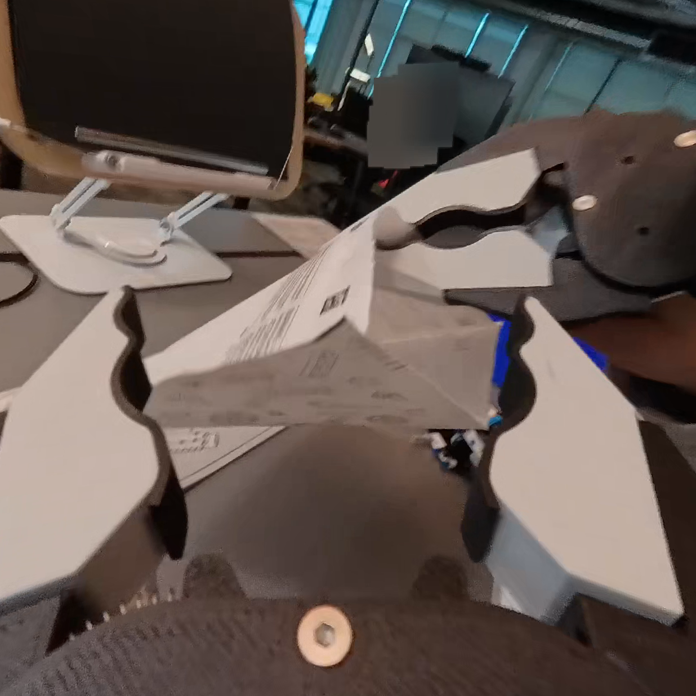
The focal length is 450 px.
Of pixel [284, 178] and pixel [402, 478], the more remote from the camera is pixel [284, 178].
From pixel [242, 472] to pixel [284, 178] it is 36.4 cm.
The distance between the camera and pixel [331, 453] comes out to 40.1 cm.
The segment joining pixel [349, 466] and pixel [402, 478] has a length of 5.2 cm.
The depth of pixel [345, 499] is 36.4 cm.
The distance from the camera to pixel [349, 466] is 39.6 cm.
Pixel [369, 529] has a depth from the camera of 35.1 cm.
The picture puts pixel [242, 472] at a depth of 34.2 cm.
